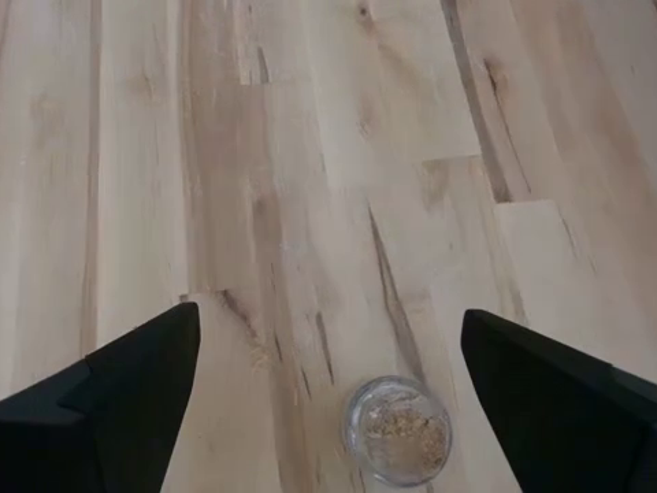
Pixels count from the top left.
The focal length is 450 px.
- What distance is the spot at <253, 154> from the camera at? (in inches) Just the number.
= 10.2
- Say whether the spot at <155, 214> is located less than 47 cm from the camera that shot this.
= Yep
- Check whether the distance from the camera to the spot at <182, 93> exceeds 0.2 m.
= Yep
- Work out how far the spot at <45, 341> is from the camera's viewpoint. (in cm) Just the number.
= 22.0
